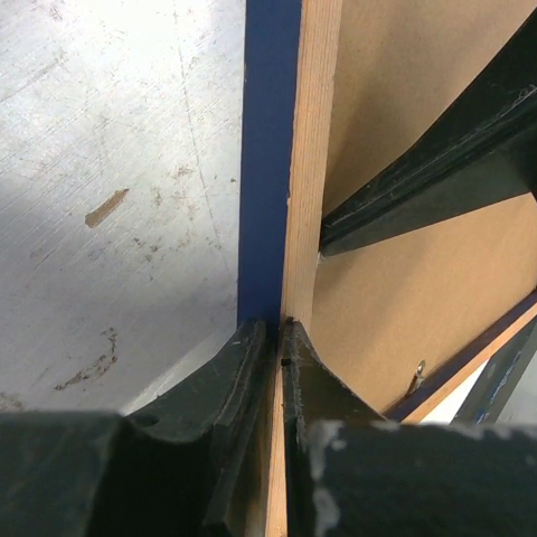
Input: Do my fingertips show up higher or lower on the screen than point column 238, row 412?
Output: higher
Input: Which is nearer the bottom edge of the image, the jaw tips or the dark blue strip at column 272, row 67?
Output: the jaw tips
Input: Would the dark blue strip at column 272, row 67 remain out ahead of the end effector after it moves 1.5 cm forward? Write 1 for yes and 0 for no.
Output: 1
